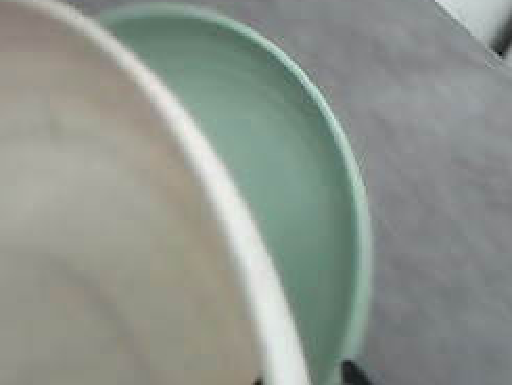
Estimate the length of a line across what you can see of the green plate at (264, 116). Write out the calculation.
True span: about 14.7 cm
Edge pixels: (182, 5), (363, 328)
Span in pixels = sqrt((363 - 182)^2 + (328 - 5)^2) = 370 px
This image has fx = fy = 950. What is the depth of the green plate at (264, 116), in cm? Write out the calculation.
Depth = focal length * true span / span in pixels = 950 * 14.7 / 370 = 37.7 cm
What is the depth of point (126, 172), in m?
0.152
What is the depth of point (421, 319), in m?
0.582
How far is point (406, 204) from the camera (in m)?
0.664
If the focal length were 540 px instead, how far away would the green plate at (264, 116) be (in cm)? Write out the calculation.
Depth = focal length * true span / span in pixels = 540 * 14.7 / 370 = 21.5 cm
